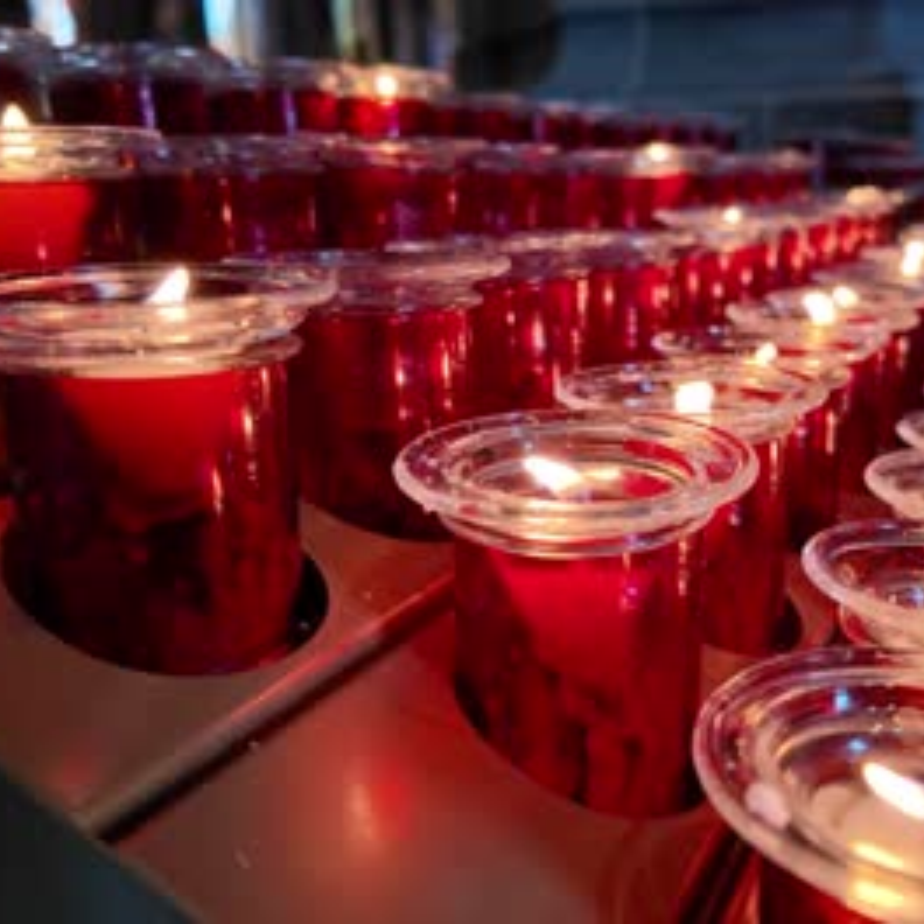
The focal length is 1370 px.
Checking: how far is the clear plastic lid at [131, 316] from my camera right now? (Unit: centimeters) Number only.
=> 23.8
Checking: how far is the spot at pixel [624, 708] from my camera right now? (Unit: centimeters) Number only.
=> 25.6
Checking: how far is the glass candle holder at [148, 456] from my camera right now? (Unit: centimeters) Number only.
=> 24.3
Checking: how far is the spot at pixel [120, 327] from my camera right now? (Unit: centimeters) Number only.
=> 23.7
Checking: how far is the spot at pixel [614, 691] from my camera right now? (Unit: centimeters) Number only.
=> 25.4
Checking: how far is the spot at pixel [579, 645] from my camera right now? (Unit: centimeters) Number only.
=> 25.1
